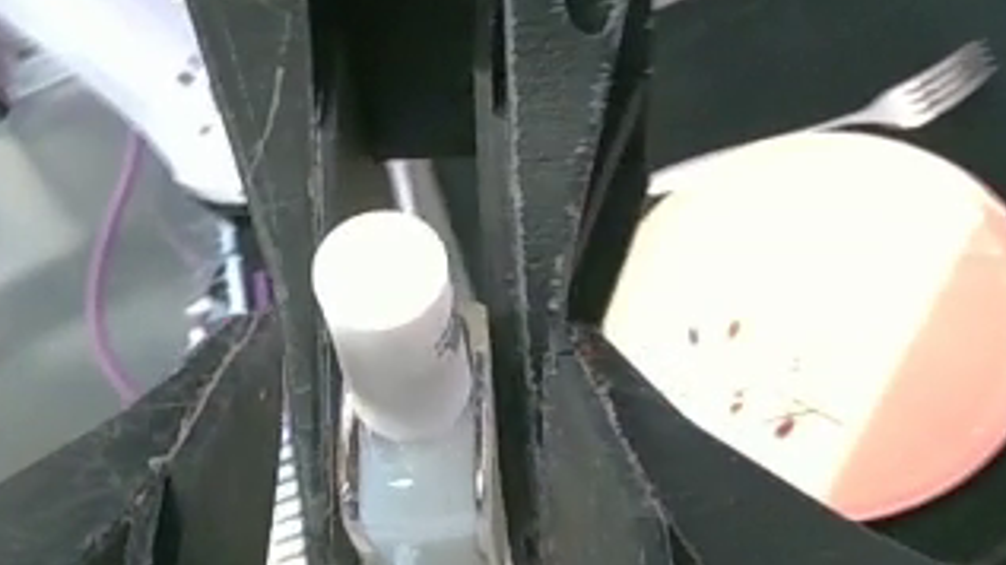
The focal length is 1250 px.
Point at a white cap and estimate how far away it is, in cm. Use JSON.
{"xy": [379, 268], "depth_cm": 14.1}
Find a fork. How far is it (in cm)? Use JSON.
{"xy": [915, 103], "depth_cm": 66.4}
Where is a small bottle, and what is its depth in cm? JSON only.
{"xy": [420, 461], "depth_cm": 16.1}
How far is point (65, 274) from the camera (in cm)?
83.5
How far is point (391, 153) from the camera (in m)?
0.222
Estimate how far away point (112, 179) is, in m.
0.864
